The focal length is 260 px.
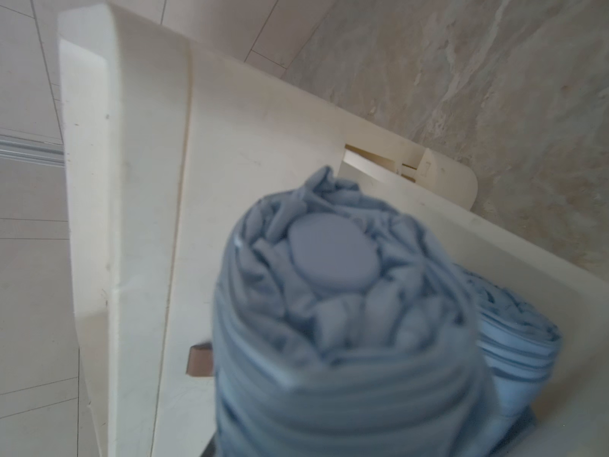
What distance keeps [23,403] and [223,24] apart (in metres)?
0.706

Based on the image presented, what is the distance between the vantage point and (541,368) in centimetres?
10.3

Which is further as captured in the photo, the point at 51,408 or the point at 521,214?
the point at 51,408

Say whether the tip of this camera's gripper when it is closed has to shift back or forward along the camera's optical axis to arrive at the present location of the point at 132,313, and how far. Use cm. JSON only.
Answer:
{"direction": "forward", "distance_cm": 2.2}

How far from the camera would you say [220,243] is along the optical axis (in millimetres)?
123

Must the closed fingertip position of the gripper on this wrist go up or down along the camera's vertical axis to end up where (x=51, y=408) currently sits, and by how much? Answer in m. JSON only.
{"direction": "down", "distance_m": 0.271}

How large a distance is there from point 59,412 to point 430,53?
0.815 meters

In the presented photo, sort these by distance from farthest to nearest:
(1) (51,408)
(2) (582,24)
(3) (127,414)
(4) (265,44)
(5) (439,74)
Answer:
(1) (51,408) → (4) (265,44) → (5) (439,74) → (2) (582,24) → (3) (127,414)

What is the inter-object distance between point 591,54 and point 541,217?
10.1 cm

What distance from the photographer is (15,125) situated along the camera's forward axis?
18.39 inches

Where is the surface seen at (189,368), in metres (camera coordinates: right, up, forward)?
(-0.067, -0.076, 0.144)

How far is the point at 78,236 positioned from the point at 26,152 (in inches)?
18.20

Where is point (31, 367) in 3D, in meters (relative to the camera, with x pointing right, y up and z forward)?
(-0.523, -0.247, 0.468)

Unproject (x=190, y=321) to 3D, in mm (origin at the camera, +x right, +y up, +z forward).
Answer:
(-61, -46, 133)

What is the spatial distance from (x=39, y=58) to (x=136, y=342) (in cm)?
47.3

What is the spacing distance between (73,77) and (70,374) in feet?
1.890

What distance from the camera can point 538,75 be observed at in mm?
199

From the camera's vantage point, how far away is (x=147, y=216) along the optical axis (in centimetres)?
10.1

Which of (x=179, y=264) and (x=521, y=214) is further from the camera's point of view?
(x=521, y=214)

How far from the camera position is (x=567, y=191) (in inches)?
7.20

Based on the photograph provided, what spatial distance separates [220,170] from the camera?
0.354 feet

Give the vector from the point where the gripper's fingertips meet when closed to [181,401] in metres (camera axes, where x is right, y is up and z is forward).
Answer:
(-0.076, -0.046, 0.062)

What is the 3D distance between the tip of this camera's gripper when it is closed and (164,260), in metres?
0.076

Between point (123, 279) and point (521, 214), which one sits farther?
point (521, 214)

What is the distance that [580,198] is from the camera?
178mm

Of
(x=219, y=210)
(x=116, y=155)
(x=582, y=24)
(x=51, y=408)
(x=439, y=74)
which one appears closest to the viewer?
(x=116, y=155)

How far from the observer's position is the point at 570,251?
0.592 ft
